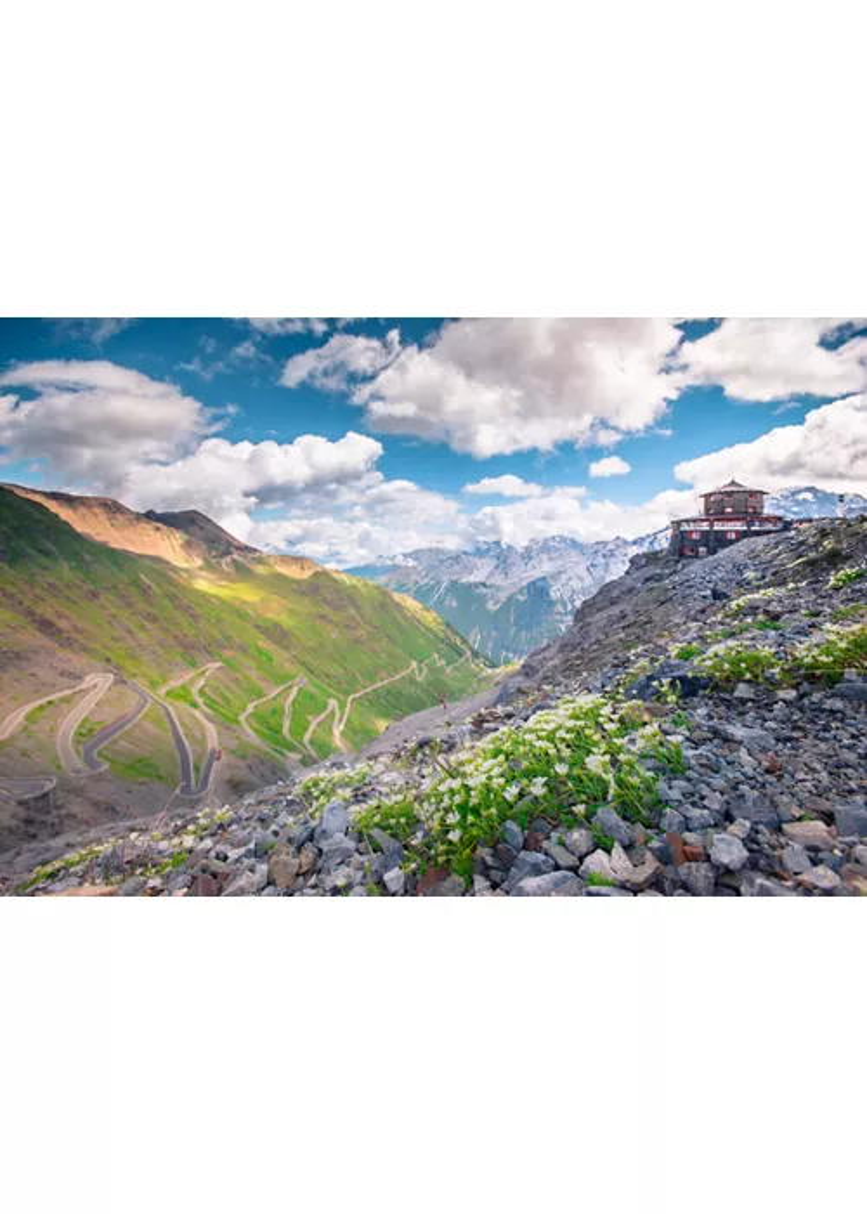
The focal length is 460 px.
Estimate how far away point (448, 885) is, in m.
2.47
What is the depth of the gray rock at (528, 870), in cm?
227.2
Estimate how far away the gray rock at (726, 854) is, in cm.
212.3
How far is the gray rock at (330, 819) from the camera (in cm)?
310.7
